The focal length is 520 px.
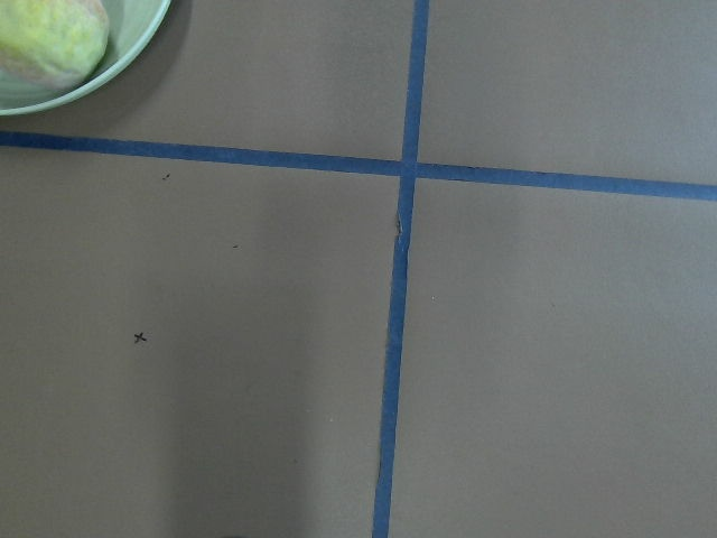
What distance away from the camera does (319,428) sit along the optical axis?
33.7 cm

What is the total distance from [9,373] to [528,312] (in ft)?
1.125

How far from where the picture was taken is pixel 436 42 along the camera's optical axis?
1.148 ft

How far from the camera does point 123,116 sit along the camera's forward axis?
347mm

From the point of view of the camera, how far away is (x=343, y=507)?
334 millimetres

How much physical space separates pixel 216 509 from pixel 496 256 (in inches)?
9.67

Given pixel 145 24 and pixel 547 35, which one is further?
pixel 547 35

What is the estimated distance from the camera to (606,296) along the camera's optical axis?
342 millimetres

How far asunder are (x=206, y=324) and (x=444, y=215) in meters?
0.172

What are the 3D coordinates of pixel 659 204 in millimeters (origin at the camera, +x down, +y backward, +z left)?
(-42, -345, -199)

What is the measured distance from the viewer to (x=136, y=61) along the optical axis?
1.144 feet

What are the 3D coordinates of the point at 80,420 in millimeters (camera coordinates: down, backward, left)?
(100, -337, 182)

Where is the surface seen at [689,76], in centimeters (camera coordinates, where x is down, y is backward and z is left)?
(-12.9, -34.9, -22.3)

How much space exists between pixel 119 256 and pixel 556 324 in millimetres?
292

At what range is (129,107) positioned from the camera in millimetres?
347

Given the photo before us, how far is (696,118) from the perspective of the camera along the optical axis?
0.348 m

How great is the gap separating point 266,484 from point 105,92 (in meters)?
0.281

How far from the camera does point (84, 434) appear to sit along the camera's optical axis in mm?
336

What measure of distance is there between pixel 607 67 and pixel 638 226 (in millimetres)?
109
